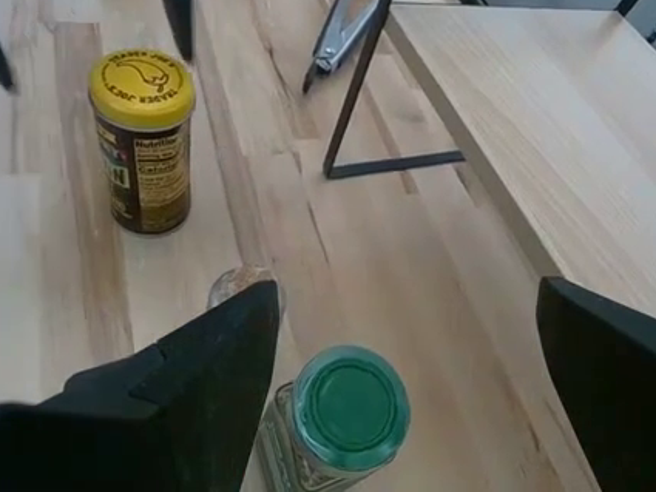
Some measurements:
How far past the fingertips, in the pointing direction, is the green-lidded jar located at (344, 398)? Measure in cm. approx. 5 centimetres
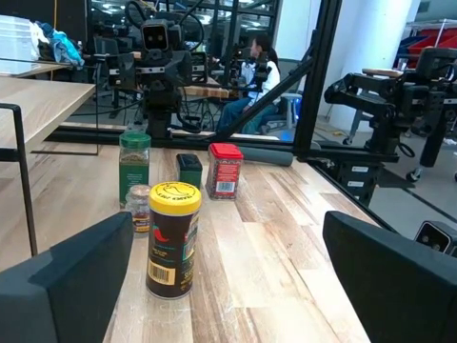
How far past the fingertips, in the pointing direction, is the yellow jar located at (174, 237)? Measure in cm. approx. 15 centimetres
